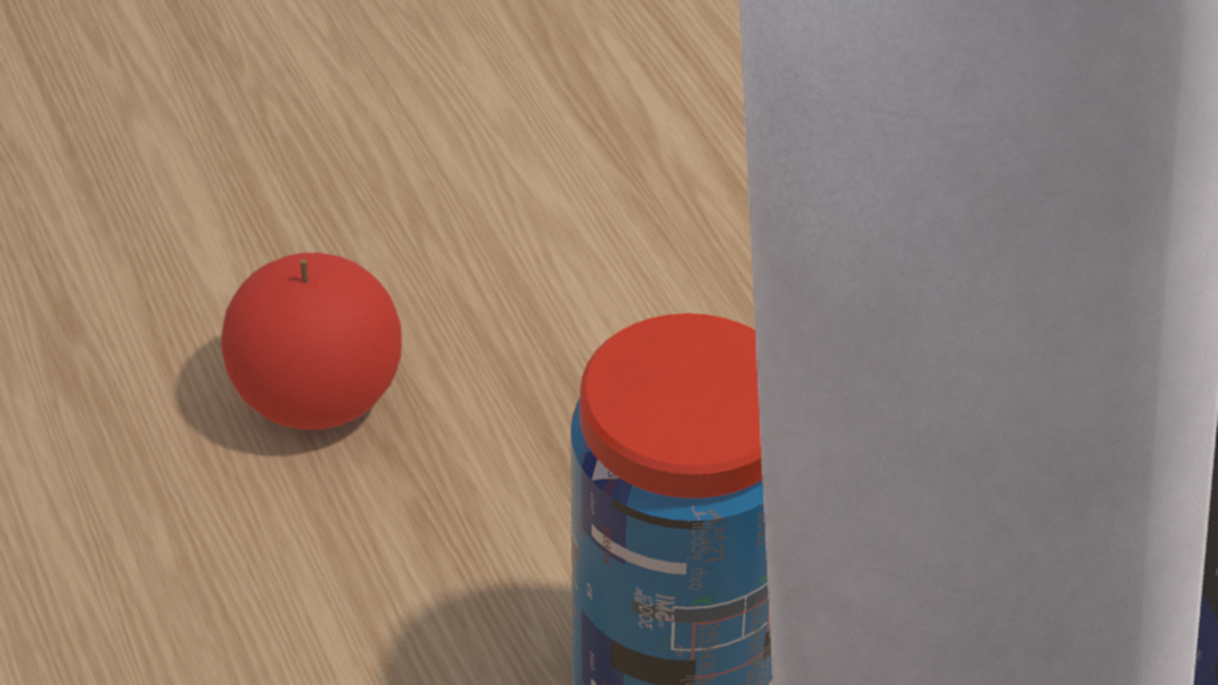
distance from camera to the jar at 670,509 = 781 mm
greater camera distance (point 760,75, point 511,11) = point 511,11
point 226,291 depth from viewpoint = 1040 mm
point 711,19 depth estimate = 1168 mm
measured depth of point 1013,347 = 335 mm
